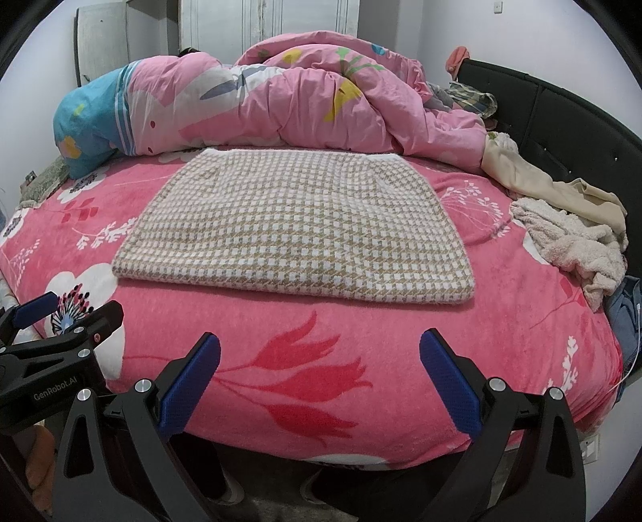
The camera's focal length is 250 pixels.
How far into the scene is the spot at pixel (298, 246), counting from the camera? Roughly is fine. That's 0.26 metres.
Work out how far the folded checked garment at (297, 225) is from the camera's viewpoint. Roughly is fine. 0.27 metres or so.
hey which is further back, the spot at pixel (138, 350) or the spot at pixel (397, 83) the spot at pixel (397, 83)
Where along the depth axis is the spot at pixel (367, 312), counting from the camera? Roughly is fine. It's roughly 0.25 metres from the lens.
What's the straight distance from the spot at pixel (138, 350) over to the folded checked garment at (297, 225)? Roughly is fine. Approximately 0.23 metres.
